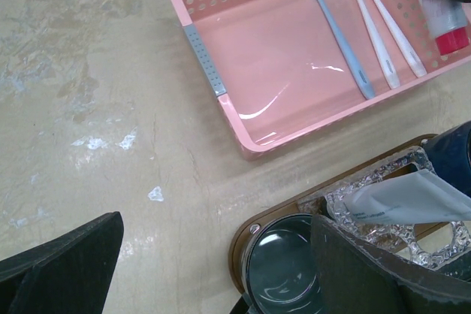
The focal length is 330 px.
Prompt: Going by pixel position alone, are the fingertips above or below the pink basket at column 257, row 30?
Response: below

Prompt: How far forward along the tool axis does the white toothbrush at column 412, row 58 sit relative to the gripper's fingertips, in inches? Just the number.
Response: 11.9

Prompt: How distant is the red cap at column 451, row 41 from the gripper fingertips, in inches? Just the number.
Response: 12.9

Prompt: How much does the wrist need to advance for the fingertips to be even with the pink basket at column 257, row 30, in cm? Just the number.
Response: 32.4

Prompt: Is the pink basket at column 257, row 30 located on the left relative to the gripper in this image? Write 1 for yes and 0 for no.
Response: 0

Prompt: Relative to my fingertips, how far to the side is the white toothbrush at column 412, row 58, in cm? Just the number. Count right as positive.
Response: 24.1

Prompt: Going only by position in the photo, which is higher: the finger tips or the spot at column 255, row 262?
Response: the finger tips

